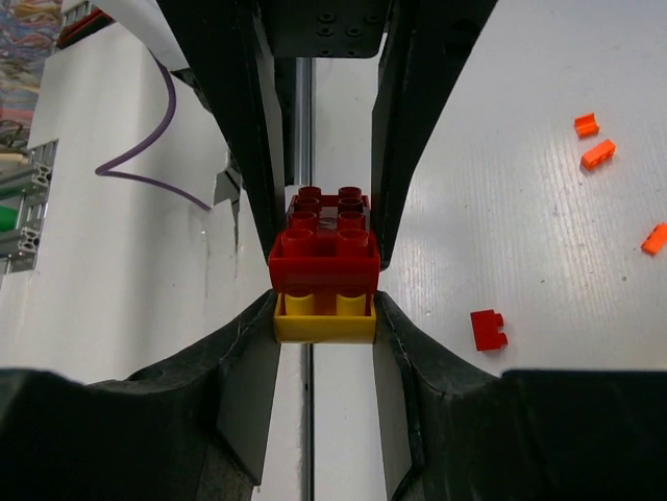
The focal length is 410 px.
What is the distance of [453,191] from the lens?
40.2 cm

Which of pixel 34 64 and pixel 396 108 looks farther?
pixel 34 64

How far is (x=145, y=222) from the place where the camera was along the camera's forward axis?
23.14 inches

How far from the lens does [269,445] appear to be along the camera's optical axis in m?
0.413

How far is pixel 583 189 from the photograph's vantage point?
35.4 centimetres

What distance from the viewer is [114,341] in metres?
0.554

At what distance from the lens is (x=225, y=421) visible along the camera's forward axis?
0.249 ft

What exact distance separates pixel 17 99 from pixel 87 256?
1.632 metres

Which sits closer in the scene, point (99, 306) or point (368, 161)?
point (368, 161)

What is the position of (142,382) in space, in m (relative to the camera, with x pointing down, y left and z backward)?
(0.022, 0.033, -0.067)

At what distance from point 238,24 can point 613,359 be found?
35.1cm

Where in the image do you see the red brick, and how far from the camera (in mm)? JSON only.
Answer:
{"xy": [323, 256], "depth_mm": 122}

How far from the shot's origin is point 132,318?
1.808ft

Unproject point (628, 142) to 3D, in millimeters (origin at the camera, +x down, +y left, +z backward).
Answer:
(-91, -247, -348)

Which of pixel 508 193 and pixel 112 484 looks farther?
pixel 508 193

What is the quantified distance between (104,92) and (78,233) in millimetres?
257

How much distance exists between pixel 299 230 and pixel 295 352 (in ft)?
1.065

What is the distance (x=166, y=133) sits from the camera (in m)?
0.619

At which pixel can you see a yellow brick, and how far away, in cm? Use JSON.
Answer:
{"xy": [323, 324], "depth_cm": 12.4}
